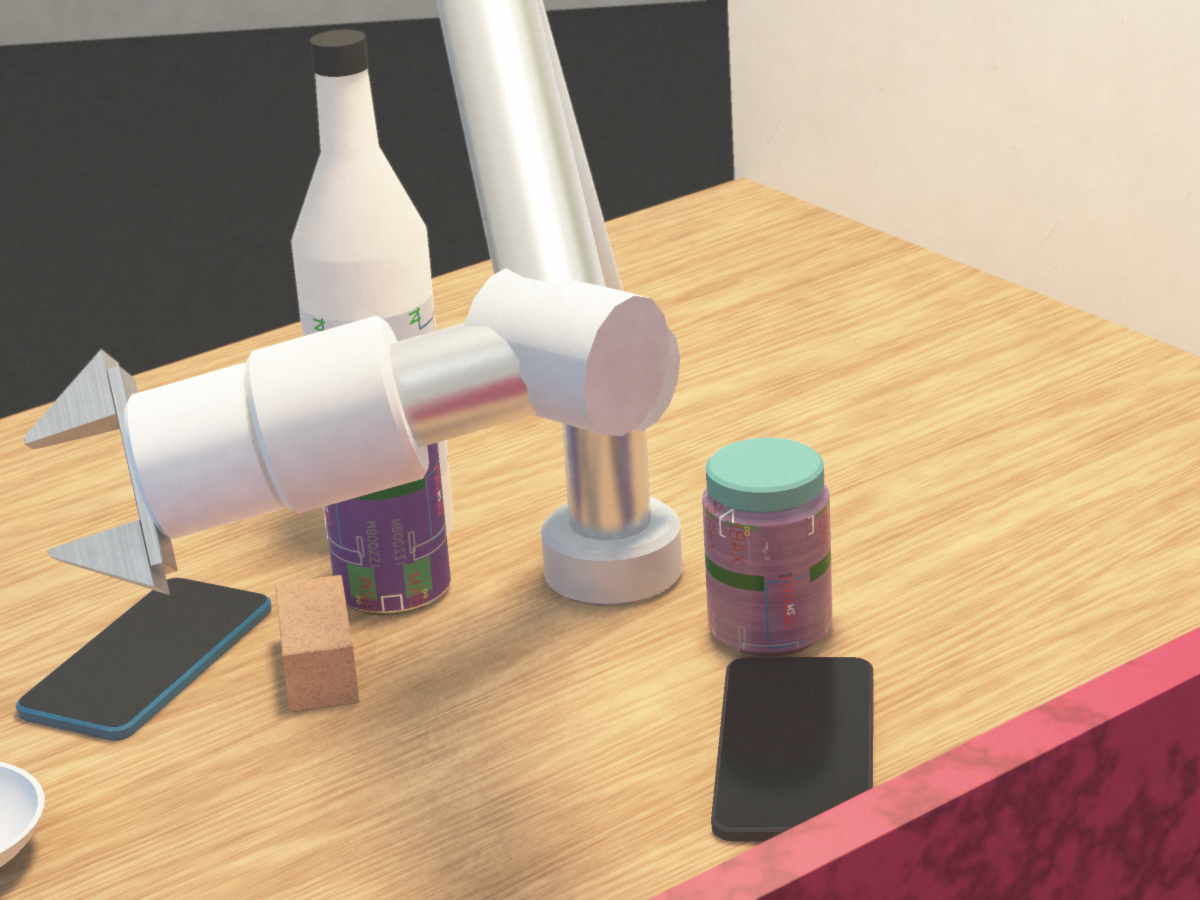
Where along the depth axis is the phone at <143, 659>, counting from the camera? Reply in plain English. About 4.6 ft.
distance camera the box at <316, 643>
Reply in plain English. 4.5 ft or so.
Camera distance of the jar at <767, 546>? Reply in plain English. It's about 4.5 ft away.
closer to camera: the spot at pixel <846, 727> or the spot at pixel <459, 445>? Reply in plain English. The spot at pixel <846, 727> is closest.
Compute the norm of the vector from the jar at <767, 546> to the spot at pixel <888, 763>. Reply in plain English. Around 0.4 ft, point to point.
